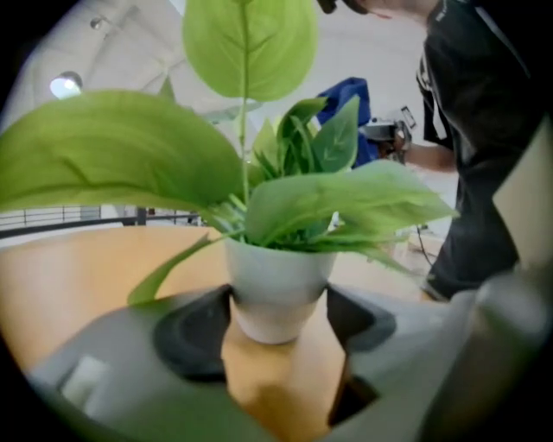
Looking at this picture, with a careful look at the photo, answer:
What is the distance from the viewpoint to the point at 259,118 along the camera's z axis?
1805 mm

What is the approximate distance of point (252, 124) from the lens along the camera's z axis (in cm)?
164.7
